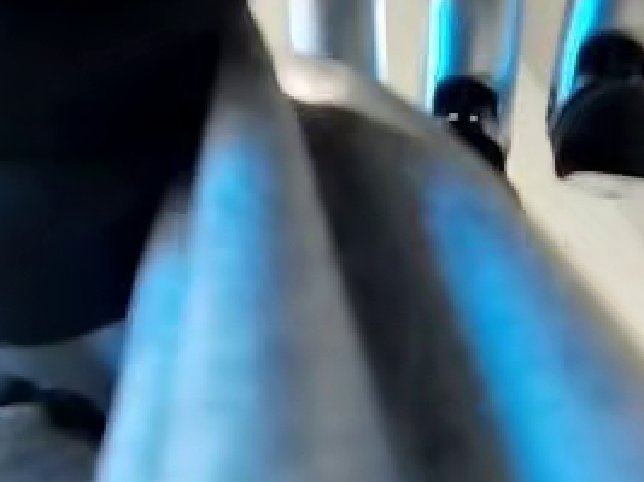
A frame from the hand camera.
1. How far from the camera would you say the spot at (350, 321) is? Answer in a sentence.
Seen from the camera, the spot at (350, 321) lies at a depth of 2.9 in.
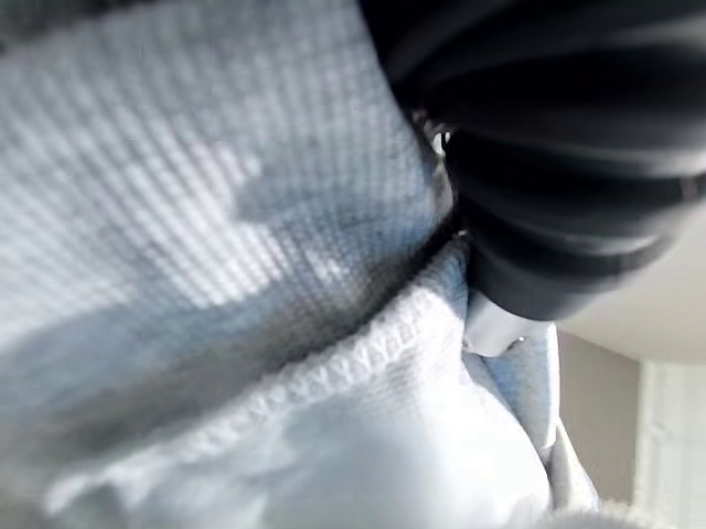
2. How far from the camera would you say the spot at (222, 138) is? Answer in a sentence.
Seen from the camera, the spot at (222, 138) lies at a depth of 2.5 in.
